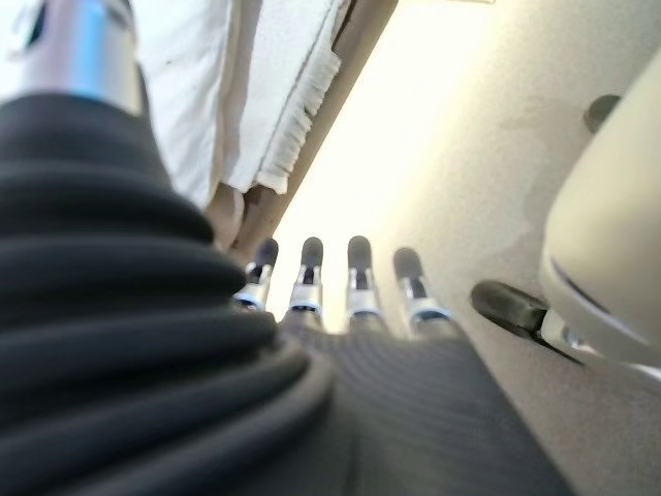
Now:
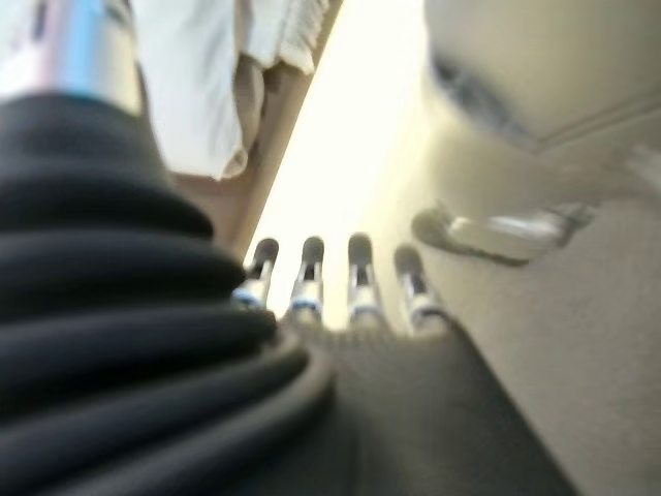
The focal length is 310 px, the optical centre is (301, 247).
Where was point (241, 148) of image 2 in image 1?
hidden
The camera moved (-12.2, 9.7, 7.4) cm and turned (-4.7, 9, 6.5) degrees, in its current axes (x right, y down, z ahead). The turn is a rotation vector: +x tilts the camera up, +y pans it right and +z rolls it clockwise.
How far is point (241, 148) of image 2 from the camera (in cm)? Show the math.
Match in image 1: hidden, so can't triangulate
Depth by eye: about 33.6 cm
